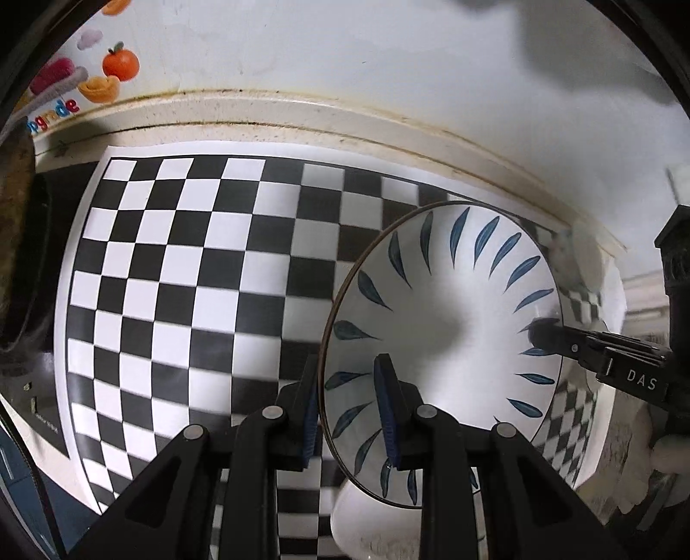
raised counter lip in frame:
yes
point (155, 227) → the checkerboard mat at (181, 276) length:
6.4 cm
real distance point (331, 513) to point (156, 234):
32.9 cm
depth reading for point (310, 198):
24.9 cm
